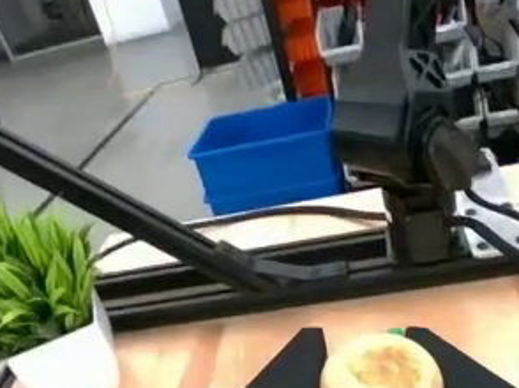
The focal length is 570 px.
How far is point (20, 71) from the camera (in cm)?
518.7
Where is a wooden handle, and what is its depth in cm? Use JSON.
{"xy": [382, 380], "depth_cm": 7.8}
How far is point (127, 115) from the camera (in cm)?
392.8
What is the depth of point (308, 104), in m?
2.231
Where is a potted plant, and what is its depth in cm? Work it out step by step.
Location: (25, 274)
Edge pixels: (15, 374), (51, 215)
Apparent size = √((51 - 15)² + (374 - 215)²) = 163 px
Physical size ≈ 11.3 cm
Distance = focal length × physical size / apparent size = 570 × 11.3 / 163 = 39.5 cm
